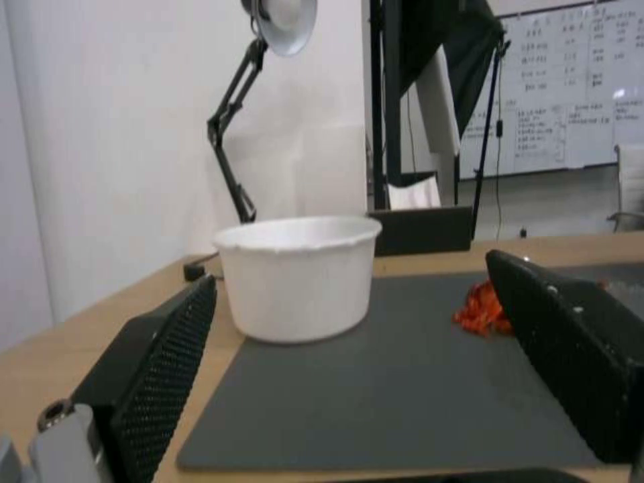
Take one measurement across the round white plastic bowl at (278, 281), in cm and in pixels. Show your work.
True size ≈ 18.6 cm
Edges: (226, 286), (371, 274)
Size in the image = sqrt((371 - 226)^2 + (286 - 274)^2) = 145 px
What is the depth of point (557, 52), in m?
2.306
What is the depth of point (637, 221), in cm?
162.2
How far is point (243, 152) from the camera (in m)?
0.850
